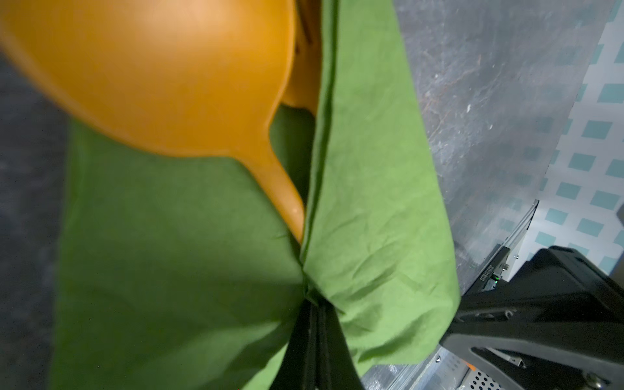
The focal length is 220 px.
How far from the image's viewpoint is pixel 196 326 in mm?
63

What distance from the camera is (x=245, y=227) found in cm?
6.4

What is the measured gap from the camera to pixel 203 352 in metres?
0.067

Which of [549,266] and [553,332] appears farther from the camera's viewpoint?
[549,266]

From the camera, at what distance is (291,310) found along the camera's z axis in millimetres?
82

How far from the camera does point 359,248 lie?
81mm

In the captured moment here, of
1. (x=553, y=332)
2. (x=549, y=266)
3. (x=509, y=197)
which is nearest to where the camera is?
(x=553, y=332)

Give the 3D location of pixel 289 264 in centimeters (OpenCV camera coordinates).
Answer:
(-0.9, 2.4, 7.5)

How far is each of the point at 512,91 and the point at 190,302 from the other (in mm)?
245

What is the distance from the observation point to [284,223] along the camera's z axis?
70 millimetres

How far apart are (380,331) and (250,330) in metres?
0.061

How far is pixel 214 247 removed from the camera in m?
0.061

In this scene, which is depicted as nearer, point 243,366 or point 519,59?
point 243,366

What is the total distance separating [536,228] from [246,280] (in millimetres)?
724

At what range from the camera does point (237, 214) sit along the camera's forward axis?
0.201 ft

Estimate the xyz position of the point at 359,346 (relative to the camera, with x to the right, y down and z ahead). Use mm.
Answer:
(20, 68, 101)
